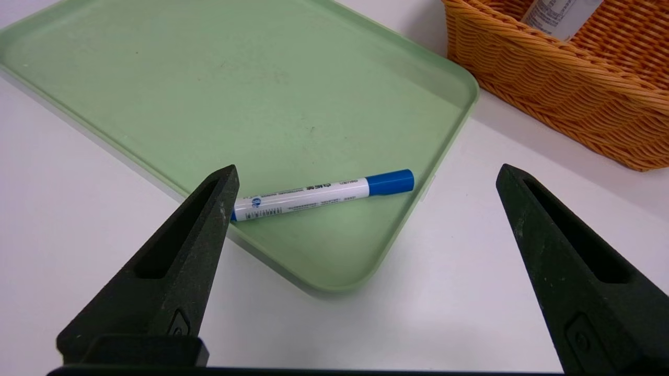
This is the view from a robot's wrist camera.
[request] Guess how far the point at x=463, y=145 is from the lens.
[reply] about 31 cm
[request] From this vantage point, how far off is the point at x=224, y=61?
[reply] about 33 cm
[request] In this picture, how far from the camera is the point at x=366, y=286?
[reply] about 24 cm
[request] What's the depth to the point at x=222, y=339?
[reply] about 21 cm
[request] Is the point at x=506, y=77 more remote from the camera than the point at x=615, y=262?
[reply] yep
